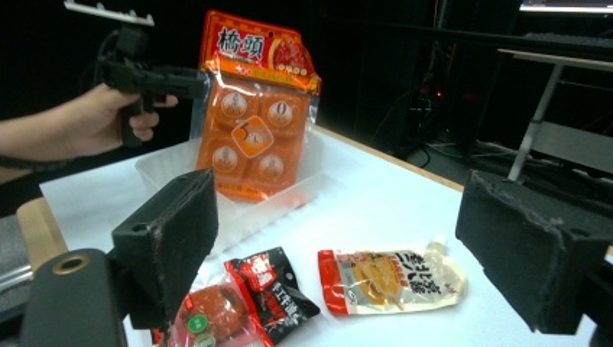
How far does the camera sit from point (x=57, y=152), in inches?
15.2 in from the camera.

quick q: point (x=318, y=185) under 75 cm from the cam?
yes

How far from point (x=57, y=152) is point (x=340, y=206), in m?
Approximately 0.380 m.

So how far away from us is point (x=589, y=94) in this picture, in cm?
It's about 150.2 cm away.

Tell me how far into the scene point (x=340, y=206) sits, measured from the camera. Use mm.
480 mm or so.

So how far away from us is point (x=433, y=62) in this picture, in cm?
187.1 cm or so.

